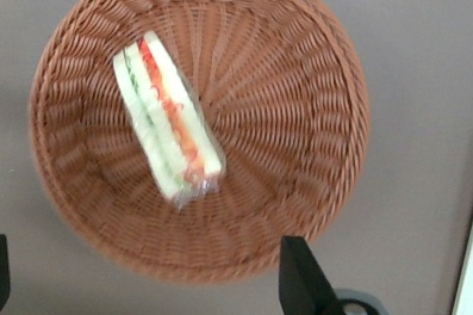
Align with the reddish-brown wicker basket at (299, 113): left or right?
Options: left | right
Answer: right
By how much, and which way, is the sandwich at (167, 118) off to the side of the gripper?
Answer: right 0.2 centimeters
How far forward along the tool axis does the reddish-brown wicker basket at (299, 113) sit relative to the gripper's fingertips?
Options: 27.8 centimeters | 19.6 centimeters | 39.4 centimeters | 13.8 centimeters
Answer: 27.8 centimeters
